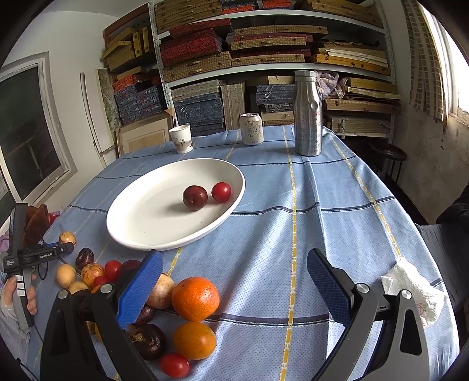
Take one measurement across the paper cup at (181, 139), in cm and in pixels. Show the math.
Actual size ≈ 5.9 cm
Edge pixels: (173, 142), (191, 136)
Size in the image = √((191 - 173)² + (142 - 136)²) = 19 px
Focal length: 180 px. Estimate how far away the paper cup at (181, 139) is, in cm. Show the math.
Depth = focal length × actual size / size in the image = 180 × 5.9 / 19 = 55.9 cm
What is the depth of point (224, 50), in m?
0.996
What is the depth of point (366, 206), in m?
0.232
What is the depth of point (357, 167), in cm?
31.5
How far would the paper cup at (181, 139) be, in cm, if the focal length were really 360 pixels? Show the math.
Depth = focal length × actual size / size in the image = 360 × 5.9 / 19 = 111.8 cm
